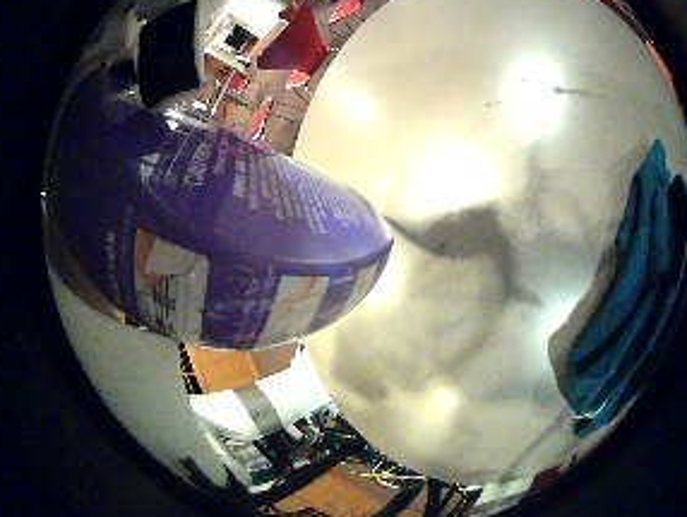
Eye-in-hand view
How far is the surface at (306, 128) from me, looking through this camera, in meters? Maybe 0.238 m.
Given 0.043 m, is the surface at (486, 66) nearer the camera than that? no
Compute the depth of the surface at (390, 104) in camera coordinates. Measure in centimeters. I'd estimate 14.5 cm.
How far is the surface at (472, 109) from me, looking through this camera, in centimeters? 9.5 cm.
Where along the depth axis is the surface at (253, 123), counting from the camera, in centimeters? The surface at (253, 123) sits about 135.2 cm away.
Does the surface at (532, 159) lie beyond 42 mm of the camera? yes
